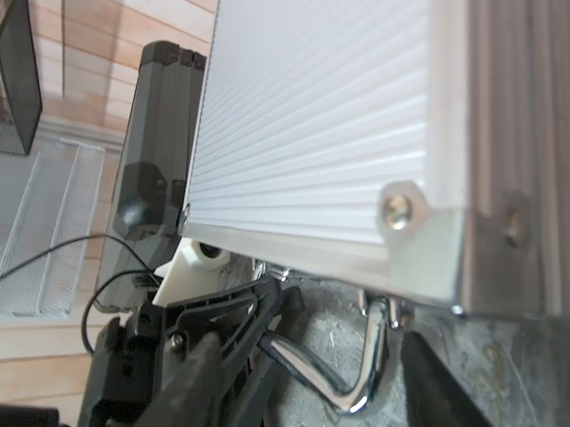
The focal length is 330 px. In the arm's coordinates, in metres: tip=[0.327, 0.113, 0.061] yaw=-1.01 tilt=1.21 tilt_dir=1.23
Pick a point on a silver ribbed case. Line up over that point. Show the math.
Silver ribbed case: pixel (322, 81)
Going straight down, the gripper lands at: (316, 352)
Offset right in the picture ≈ 0.025 m
Offset up in the picture ≈ 0.067 m
Picture right, in the arm's axes = (cos(yaw), sin(yaw)) = (cos(-1.01), sin(-1.01)) = (0.532, -0.847)
Picture up, in the arm's axes = (-sin(yaw), cos(yaw)) = (0.847, 0.532)
Move = offset right × picture right + offset up × picture up = 0.025 × (0.532, -0.847) + 0.067 × (0.847, 0.532) = (0.070, 0.014) m
Target = tip + move = (0.327, 0.113) + (0.070, 0.014) = (0.397, 0.127) m
Length of the move = √(0.070² + 0.014²) = 0.071 m
Lined up already (within 0.02 m)? 0.071 ≥ 0.02, so no
